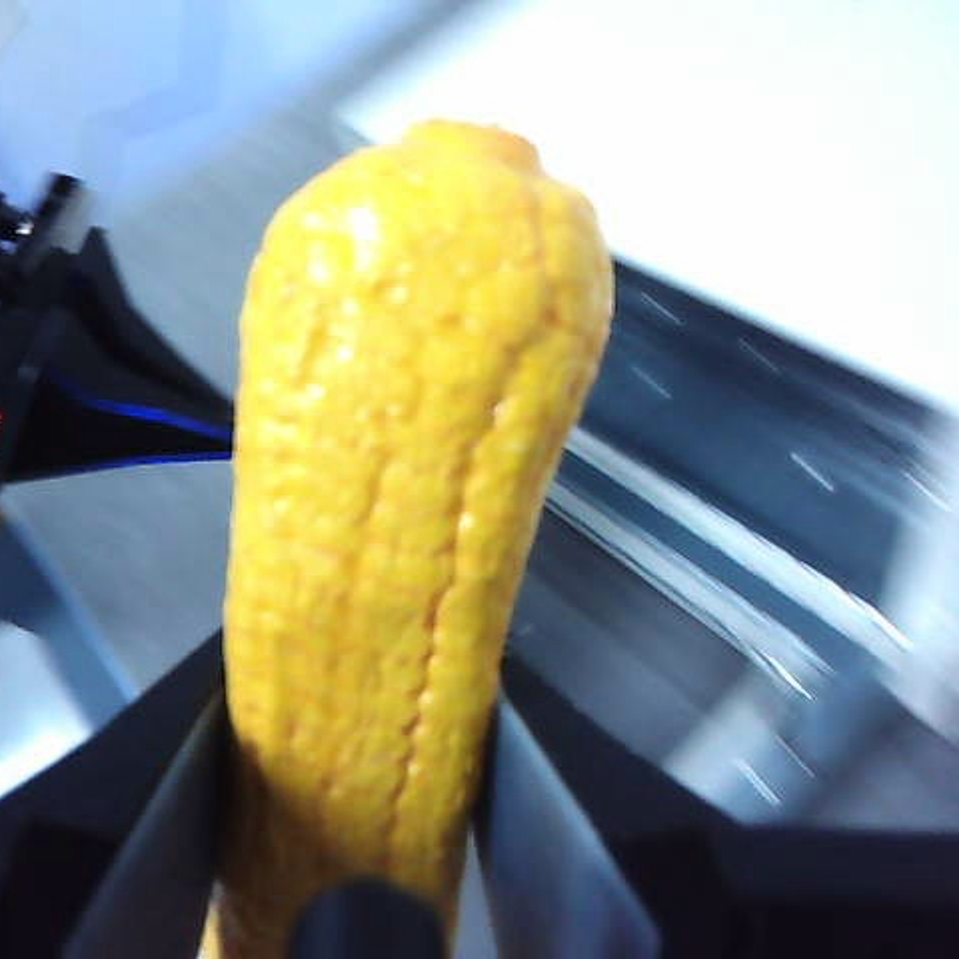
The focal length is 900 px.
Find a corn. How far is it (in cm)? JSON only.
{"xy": [398, 520], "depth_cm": 8.7}
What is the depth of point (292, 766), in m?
0.10
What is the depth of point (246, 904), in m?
0.10
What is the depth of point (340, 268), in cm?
8.2
